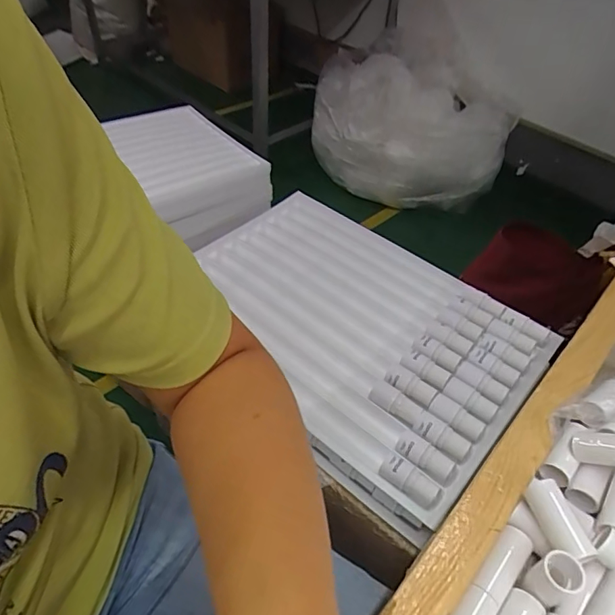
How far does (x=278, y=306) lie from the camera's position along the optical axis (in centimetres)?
61.0

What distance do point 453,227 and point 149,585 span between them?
57.97 inches

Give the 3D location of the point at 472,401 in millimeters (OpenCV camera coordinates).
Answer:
(177, 101, 506)

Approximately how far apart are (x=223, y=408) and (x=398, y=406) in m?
0.299

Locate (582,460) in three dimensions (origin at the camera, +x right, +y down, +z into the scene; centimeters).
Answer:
(19.2, 10.7, 32.8)

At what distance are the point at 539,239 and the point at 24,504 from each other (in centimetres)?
83.0

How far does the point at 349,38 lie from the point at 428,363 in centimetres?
239.5

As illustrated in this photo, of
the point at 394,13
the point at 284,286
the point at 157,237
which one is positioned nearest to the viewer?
the point at 157,237

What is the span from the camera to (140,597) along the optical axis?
0.378 metres

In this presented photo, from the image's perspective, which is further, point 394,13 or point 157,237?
point 394,13

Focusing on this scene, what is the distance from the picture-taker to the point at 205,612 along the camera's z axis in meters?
0.387

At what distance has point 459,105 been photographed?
1.741 metres

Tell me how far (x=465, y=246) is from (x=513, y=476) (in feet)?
4.528

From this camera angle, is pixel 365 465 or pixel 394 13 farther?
pixel 394 13

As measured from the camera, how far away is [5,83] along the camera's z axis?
0.599 feet

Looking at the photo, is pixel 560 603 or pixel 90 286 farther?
pixel 560 603

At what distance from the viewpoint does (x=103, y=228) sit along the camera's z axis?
0.227m

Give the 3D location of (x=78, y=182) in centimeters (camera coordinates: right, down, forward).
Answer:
(-10.3, -5.7, 21.3)

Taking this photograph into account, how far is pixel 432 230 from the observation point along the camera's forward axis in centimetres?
163.7

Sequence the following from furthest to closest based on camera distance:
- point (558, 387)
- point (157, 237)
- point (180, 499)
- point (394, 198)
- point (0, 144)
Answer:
point (394, 198) > point (180, 499) > point (558, 387) > point (157, 237) > point (0, 144)

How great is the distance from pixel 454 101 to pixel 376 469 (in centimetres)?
162.9

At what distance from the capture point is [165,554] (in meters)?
0.391

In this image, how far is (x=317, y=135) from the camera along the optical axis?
170.0cm
